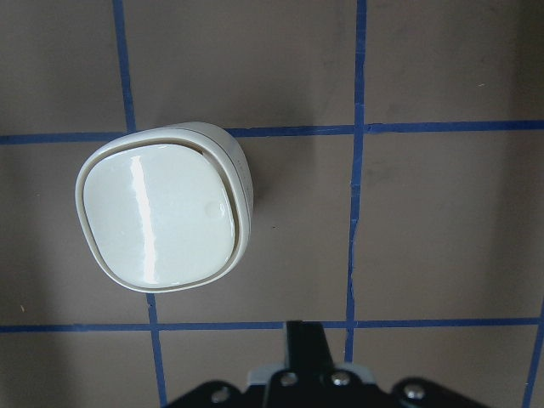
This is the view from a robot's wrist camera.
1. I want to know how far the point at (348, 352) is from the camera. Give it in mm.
497 mm.
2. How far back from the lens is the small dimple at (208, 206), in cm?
30.0 cm.
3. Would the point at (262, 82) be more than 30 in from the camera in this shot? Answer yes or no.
No.
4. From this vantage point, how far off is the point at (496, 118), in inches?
16.3 in.
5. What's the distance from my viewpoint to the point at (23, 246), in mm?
460 mm.
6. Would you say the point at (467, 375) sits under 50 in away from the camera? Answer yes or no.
Yes.
